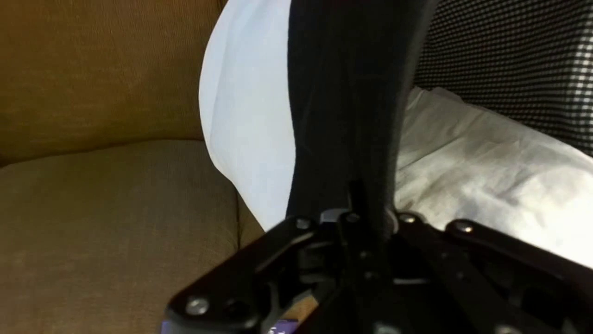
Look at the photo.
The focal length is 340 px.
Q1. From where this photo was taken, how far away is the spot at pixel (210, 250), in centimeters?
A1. 63.5 cm or so.

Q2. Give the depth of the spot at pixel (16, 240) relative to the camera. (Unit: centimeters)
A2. The spot at pixel (16, 240) sits about 62.0 cm away.

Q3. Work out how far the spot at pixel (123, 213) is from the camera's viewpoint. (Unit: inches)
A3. 25.6 in or so.

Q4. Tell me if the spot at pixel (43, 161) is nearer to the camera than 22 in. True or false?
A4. False

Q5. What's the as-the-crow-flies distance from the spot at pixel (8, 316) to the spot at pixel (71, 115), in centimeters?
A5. Roughly 40.1 cm.

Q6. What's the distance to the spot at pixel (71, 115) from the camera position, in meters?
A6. The depth is 0.736 m.

